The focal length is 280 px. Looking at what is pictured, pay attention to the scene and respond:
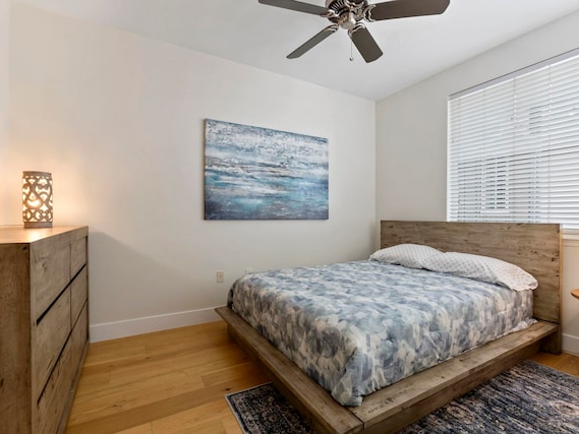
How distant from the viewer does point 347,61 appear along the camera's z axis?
2.92m

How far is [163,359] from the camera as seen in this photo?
2.12 m

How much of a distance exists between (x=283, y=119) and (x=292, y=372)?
265 cm

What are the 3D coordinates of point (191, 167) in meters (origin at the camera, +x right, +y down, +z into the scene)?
(-0.97, -0.49, 2.78)

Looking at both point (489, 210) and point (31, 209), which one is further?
point (489, 210)

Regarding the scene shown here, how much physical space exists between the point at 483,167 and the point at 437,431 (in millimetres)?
2448

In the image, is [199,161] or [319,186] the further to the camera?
[319,186]

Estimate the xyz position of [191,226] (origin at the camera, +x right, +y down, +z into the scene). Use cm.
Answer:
(-97, 9, 279)

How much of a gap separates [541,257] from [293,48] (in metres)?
2.84

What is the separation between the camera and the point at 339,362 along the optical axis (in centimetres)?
128

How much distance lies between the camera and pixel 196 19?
232 cm

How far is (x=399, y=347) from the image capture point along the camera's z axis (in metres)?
1.40

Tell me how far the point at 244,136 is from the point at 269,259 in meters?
1.37

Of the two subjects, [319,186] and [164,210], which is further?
[319,186]

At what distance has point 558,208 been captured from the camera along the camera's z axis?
230 cm

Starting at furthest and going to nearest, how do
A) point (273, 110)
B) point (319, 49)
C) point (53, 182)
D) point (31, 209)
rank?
point (273, 110) → point (319, 49) → point (53, 182) → point (31, 209)

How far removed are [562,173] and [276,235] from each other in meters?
2.60

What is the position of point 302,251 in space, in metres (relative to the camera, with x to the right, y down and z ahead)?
(0.16, 0.42, 3.41)

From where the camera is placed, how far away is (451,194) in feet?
10.2

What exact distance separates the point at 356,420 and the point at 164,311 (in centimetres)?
213

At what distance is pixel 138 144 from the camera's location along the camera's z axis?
101 inches

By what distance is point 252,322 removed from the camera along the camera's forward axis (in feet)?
6.81

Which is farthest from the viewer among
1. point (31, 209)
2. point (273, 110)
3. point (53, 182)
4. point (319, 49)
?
point (273, 110)
